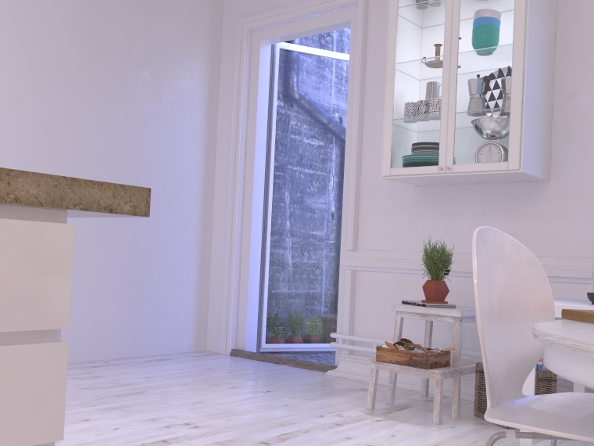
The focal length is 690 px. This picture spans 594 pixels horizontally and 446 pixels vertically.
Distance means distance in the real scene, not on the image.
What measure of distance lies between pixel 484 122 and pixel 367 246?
47.6 inches

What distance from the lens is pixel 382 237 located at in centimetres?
443

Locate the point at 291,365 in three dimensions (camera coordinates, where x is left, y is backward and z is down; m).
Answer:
(0.04, -4.79, 0.99)

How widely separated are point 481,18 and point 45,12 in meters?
2.61

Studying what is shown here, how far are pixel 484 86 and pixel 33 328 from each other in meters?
3.16

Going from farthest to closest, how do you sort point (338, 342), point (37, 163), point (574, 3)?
point (338, 342)
point (37, 163)
point (574, 3)

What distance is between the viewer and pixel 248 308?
17.1ft

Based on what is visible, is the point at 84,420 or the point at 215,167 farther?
the point at 215,167

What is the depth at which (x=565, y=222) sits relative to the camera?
147 inches

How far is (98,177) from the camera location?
4.61m

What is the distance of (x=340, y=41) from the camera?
252 inches

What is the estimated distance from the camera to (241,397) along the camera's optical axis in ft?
11.9

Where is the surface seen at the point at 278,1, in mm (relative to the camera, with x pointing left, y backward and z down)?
(137, -5145, -1626)

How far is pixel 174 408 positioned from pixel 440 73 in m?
2.24

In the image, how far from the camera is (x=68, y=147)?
4436 millimetres

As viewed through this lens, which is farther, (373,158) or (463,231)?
(373,158)

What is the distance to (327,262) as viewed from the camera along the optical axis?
561cm

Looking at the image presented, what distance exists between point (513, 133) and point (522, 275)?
6.49 feet

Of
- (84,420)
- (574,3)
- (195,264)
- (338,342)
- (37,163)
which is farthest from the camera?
(195,264)

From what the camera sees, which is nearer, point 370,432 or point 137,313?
point 370,432

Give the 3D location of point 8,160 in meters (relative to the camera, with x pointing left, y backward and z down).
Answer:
(1.73, -4.12, -0.38)

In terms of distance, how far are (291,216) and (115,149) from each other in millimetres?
1495

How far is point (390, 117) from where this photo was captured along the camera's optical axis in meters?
4.00
